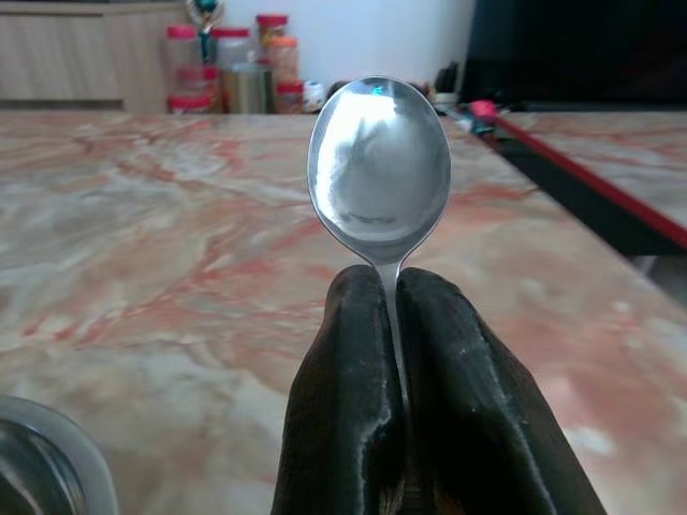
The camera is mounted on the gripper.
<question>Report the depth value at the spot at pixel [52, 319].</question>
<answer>11.1 in</answer>
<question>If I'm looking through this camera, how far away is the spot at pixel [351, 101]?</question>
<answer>5.0 in</answer>
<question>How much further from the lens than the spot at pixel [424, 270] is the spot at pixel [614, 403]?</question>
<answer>5.3 in</answer>
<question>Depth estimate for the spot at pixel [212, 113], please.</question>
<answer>45.4 in</answer>
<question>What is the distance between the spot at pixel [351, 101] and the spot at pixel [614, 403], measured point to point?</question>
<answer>8.6 in</answer>
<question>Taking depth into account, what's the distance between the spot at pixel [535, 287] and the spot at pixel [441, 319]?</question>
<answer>11.1 in</answer>
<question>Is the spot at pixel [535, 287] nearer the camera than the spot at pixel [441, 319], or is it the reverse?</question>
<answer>The spot at pixel [441, 319]</answer>
